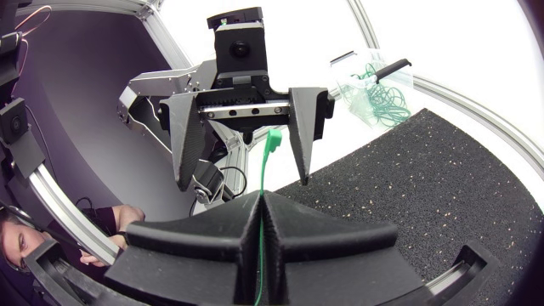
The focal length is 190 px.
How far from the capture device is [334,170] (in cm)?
44.1

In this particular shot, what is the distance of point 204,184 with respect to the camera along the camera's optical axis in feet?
1.420

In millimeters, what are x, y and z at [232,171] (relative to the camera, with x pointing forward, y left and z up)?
(661, 110, -97)

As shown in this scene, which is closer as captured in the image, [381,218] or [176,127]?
[176,127]

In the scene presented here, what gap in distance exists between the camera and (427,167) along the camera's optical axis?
0.925 feet

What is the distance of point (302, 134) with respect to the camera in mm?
131

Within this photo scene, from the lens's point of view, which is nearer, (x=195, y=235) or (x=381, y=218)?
(x=195, y=235)

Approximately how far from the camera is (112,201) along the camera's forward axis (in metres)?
1.051

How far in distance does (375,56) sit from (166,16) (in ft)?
2.600

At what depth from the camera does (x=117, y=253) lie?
0.527 ft

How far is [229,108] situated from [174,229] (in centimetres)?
13.4

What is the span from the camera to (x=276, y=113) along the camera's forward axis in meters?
0.165

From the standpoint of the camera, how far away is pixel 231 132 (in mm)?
796

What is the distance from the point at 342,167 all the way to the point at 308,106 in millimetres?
340

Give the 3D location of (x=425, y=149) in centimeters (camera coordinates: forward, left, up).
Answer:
(31.6, -35.5, -1.3)

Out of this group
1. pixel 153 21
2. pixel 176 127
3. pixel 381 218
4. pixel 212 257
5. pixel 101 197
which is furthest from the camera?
pixel 101 197

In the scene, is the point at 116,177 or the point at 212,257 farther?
the point at 116,177

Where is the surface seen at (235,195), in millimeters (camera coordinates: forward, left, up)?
(527, 82, -148)

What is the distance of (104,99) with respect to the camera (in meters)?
1.209

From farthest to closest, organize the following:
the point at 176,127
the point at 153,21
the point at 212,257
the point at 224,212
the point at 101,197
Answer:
1. the point at 101,197
2. the point at 153,21
3. the point at 176,127
4. the point at 224,212
5. the point at 212,257

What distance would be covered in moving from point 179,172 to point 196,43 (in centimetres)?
71.2

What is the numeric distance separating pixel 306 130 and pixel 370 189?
0.973 feet

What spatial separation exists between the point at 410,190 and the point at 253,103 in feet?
1.074
